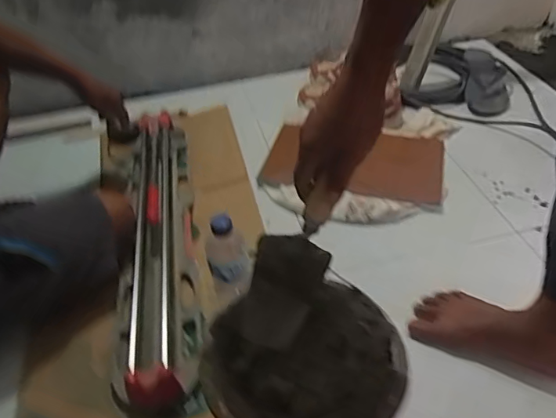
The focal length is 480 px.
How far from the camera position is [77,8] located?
1.269 metres

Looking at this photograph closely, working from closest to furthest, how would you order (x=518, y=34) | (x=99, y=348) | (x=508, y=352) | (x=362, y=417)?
(x=362, y=417) → (x=508, y=352) → (x=99, y=348) → (x=518, y=34)

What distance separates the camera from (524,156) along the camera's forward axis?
1.130 meters

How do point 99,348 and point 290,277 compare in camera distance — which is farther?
point 99,348

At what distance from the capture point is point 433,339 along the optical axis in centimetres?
78.7

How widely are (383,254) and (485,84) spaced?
638mm

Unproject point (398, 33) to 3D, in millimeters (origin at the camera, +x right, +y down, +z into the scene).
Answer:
(113, -165, 466)

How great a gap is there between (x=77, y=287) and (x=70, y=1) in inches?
32.98

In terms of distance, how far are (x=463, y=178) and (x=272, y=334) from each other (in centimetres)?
69.6

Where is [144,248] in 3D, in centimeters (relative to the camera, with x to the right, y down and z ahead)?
(-25.8, 7.6, 92.3)

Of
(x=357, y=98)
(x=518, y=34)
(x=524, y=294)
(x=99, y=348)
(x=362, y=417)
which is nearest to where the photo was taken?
(x=357, y=98)

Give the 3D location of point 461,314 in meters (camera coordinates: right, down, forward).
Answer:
(0.297, 0.172, 0.801)

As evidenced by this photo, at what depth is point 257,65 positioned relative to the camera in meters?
1.493

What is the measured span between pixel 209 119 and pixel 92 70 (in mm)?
353

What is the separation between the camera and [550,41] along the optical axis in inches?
63.48

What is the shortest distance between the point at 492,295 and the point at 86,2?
121.1 cm

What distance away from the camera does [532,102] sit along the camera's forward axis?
1307 millimetres

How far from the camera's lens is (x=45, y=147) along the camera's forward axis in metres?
1.151

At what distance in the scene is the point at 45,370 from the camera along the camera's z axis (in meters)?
0.780

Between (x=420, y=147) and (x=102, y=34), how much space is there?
0.895 meters

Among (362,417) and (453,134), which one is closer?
(362,417)

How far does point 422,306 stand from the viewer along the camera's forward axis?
0.851m
